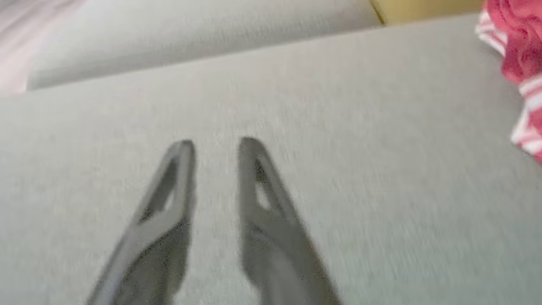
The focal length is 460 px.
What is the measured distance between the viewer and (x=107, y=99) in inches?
16.18

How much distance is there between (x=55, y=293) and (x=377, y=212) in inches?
6.78

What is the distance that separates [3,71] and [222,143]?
68.37 inches

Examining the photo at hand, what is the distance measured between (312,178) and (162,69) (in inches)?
9.90

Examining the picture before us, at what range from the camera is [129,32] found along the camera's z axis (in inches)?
26.19

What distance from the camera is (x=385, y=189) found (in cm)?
25.7

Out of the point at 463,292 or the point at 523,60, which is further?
the point at 523,60

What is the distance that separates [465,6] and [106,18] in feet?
1.751

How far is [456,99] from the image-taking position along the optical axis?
12.49 inches

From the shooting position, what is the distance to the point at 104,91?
0.427 meters

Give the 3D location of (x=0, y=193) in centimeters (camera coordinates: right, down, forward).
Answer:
(-19.3, 3.0, 30.6)

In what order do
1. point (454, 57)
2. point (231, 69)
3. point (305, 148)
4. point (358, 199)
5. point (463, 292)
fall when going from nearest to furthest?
point (463, 292) → point (358, 199) → point (305, 148) → point (454, 57) → point (231, 69)

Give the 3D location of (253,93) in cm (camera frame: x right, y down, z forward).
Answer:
(-1.4, -4.7, 36.3)

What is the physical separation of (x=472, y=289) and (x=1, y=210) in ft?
0.914

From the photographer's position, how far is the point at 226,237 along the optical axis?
244 millimetres

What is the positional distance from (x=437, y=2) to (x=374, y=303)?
47.8cm

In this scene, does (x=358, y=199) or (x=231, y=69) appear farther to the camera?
(x=231, y=69)

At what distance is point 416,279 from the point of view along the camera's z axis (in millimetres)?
214

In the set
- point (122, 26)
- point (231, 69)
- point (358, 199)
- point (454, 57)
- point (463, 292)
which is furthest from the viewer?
point (122, 26)

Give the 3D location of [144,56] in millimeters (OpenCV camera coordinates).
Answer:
(-184, -140, 640)

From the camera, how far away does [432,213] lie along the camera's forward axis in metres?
0.240

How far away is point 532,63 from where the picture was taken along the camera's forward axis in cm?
27.9

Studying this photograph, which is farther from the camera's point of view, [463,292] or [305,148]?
[305,148]
